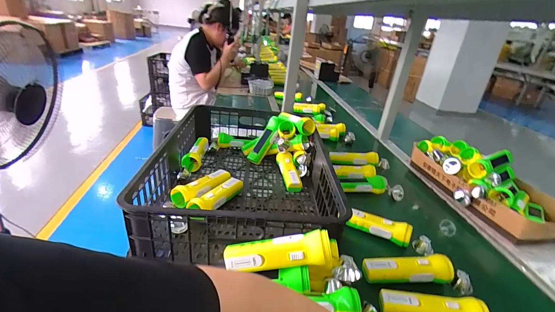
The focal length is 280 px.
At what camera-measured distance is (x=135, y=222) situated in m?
0.436

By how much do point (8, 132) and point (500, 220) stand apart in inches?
44.12

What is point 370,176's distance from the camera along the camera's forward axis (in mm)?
806

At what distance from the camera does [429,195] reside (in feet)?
2.829

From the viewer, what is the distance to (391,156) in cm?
101.9

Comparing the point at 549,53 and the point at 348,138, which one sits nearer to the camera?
the point at 348,138

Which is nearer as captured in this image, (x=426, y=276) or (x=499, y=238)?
(x=426, y=276)

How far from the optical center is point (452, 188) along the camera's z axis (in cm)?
74.4

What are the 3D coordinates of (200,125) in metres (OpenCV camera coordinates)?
(-0.215, -0.087, 0.800)

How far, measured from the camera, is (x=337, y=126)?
3.460 ft

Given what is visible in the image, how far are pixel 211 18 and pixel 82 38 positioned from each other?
129.5 centimetres

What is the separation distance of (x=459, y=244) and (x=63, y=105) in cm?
234.6

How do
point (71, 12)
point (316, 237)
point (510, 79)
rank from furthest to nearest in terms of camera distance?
point (510, 79) > point (71, 12) > point (316, 237)

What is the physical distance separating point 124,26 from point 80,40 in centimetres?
31.0

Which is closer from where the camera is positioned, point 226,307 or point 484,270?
point 226,307

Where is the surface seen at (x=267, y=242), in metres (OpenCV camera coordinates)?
(-0.015, 0.131, 0.426)

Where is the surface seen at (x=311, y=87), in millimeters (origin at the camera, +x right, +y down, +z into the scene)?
(204, -408, 1706)

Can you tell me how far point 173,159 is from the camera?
705mm

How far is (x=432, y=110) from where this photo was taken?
236.9 centimetres

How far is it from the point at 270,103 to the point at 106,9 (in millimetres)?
1048

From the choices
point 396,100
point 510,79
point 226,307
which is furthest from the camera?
point 510,79

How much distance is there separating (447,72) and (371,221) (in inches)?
77.79

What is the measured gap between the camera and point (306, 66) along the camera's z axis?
1.503m
